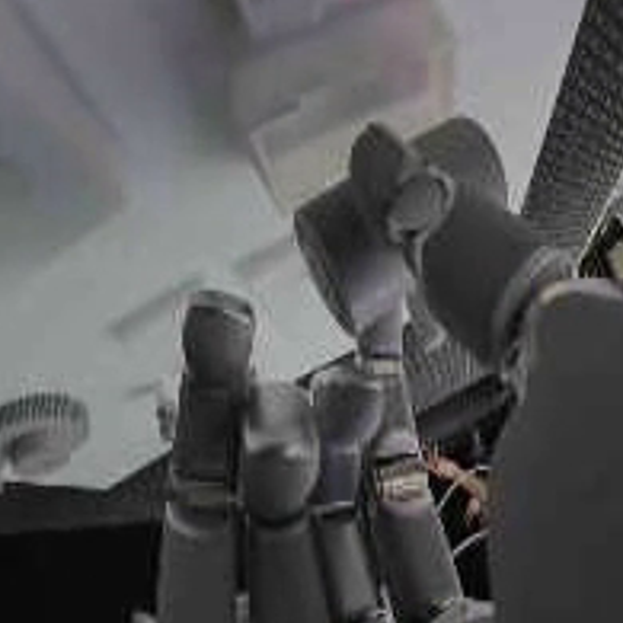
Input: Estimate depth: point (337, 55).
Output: 126 millimetres
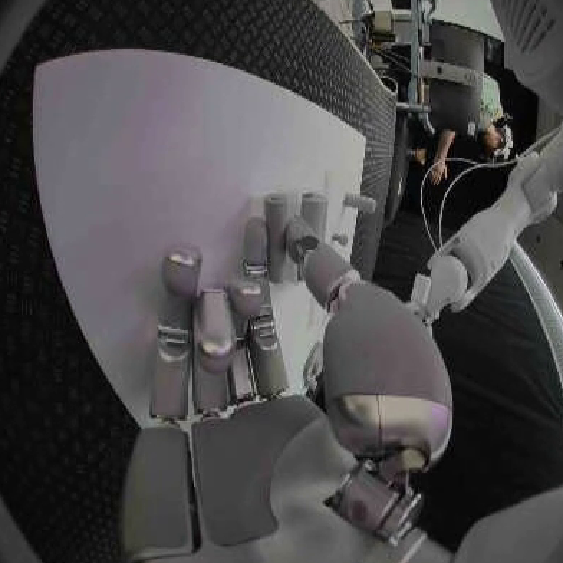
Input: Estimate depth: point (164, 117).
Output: 69 millimetres
